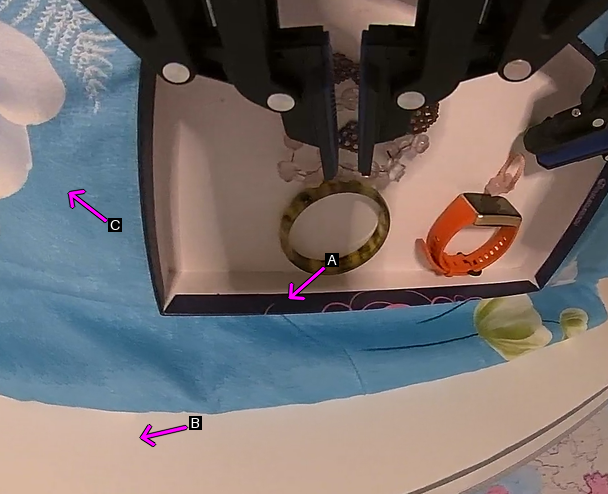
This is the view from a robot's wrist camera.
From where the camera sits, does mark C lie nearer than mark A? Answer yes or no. Yes.
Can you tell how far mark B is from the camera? 19.3 cm.
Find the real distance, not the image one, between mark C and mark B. 16.6 cm.
